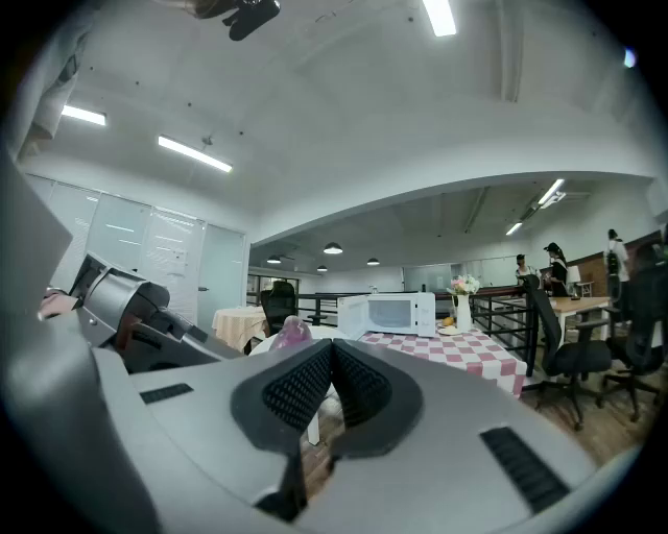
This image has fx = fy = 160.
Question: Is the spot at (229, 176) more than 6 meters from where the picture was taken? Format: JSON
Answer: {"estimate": false}

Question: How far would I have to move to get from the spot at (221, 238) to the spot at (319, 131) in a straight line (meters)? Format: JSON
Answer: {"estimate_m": 2.80}

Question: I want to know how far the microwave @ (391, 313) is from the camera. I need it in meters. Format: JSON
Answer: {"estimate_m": 0.97}

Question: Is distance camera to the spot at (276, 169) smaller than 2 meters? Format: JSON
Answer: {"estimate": false}

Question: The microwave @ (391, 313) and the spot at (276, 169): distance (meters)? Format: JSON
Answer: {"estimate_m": 3.19}

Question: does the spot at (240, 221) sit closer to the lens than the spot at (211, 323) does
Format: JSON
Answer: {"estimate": false}

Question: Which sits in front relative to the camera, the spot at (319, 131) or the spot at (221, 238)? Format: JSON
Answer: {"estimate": "spot at (319, 131)"}

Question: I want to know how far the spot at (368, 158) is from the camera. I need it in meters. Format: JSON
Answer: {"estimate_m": 1.99}

